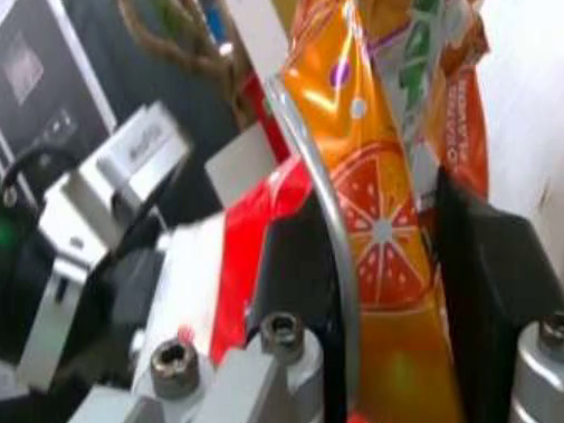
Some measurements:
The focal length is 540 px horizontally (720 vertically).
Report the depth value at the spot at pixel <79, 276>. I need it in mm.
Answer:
About 220 mm.
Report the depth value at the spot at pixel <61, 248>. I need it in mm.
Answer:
About 222 mm.
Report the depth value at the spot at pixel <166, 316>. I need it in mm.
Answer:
About 218 mm.
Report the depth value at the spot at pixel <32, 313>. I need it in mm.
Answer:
About 222 mm.
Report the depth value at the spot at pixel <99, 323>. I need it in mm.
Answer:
About 229 mm.
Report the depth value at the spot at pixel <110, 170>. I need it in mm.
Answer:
About 249 mm.
